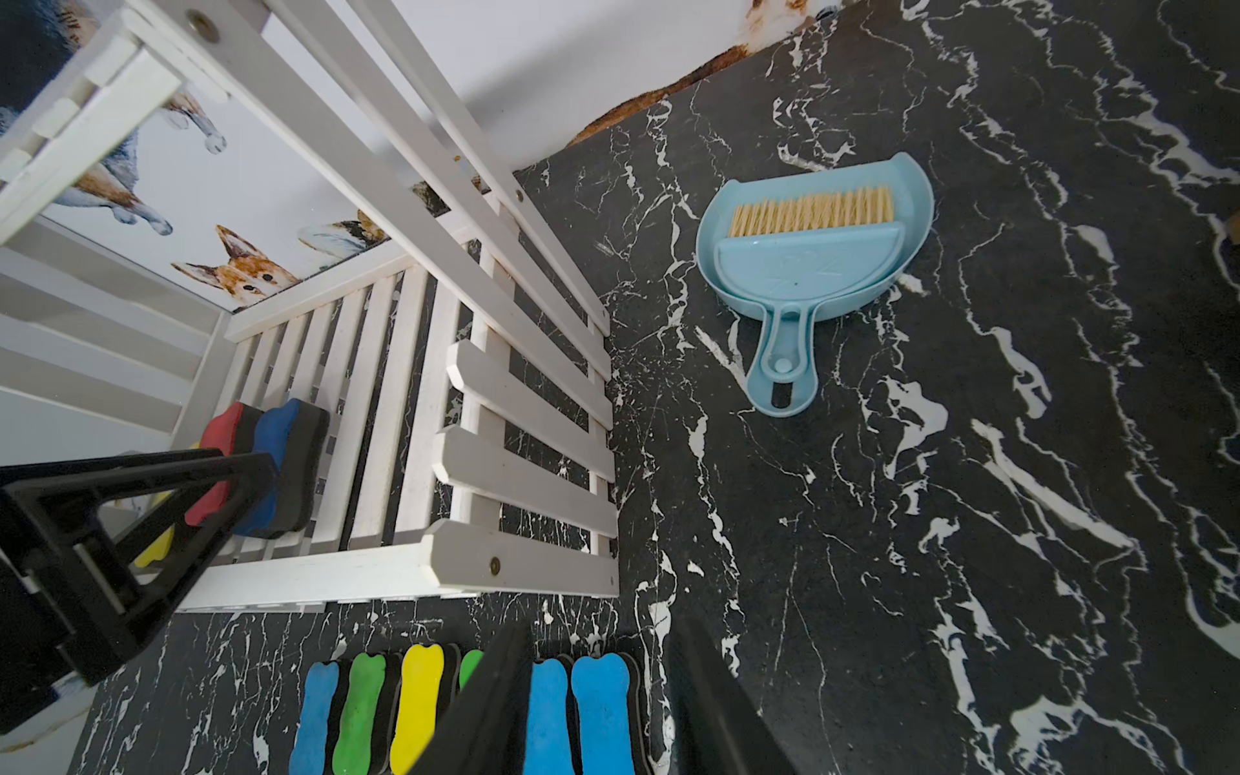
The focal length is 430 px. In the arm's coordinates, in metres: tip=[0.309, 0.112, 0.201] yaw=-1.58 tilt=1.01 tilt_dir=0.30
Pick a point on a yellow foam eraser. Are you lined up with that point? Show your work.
Yellow foam eraser: pixel (423, 657)
Spot straight below the gripper: (745, 636)
Error right in the image ≈ -0.221 m
Error up in the image ≈ -0.016 m
Image right, in the arm's axes = (cos(yaw), sin(yaw)) = (cos(-1.58), sin(-1.58)) = (-0.009, -1.000)
Image up, in the arm's axes = (-sin(yaw), cos(yaw)) = (1.000, -0.009)
Move = error right · image right + error up · image up = -0.221 · (-0.009, -1.000) + (-0.016) · (1.000, -0.009) = (-0.014, 0.221) m
Goal = tip + move = (0.309, 0.112) + (-0.014, 0.221) = (0.295, 0.333) m
Distance to move = √((-0.014)² + 0.221²) = 0.221 m
Lined up (within 0.02 m)? 0.221 ≥ 0.02, so no
